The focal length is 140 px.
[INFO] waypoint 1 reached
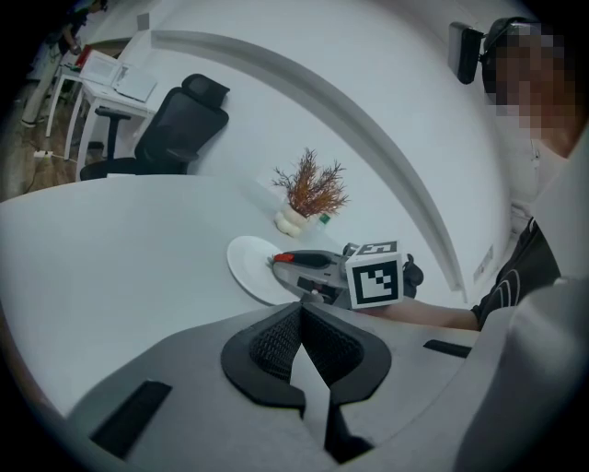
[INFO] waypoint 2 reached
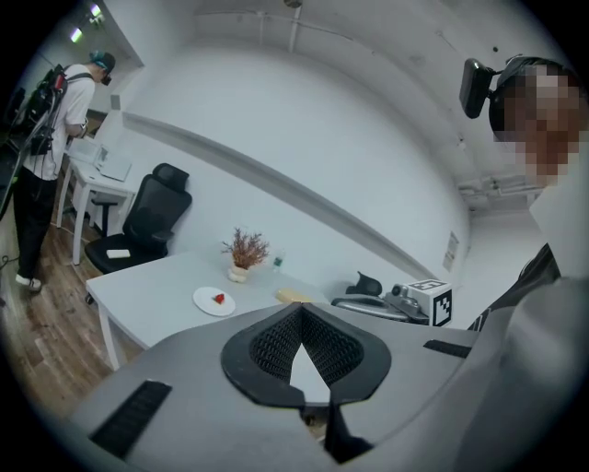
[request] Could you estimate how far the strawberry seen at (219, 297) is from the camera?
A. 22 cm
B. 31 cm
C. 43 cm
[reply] C. 43 cm
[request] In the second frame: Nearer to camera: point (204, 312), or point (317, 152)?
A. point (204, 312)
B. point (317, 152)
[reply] A. point (204, 312)
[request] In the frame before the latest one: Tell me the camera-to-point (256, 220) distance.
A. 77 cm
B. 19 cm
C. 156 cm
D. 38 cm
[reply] D. 38 cm
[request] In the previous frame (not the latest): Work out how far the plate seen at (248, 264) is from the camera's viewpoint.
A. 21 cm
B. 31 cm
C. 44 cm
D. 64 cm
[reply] A. 21 cm
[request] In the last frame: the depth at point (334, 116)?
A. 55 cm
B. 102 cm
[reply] B. 102 cm
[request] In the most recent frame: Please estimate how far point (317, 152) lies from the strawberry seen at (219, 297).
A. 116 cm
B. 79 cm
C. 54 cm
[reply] A. 116 cm
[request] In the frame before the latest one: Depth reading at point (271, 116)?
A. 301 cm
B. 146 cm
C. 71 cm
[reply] C. 71 cm
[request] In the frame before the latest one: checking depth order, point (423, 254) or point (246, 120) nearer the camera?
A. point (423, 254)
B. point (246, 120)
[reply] B. point (246, 120)
